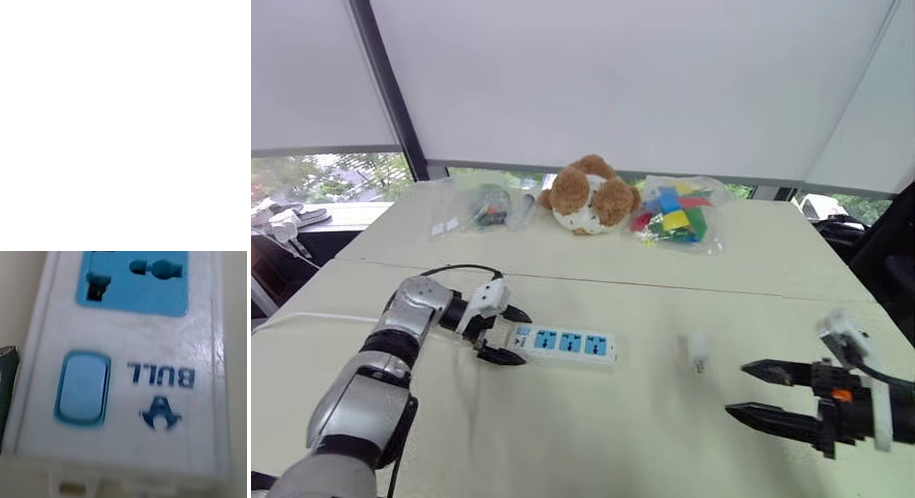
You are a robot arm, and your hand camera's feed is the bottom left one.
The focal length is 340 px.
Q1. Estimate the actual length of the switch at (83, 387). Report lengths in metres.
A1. 0.02m.

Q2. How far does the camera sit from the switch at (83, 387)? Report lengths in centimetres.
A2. 8cm.

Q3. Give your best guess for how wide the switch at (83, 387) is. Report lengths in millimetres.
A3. 12mm.

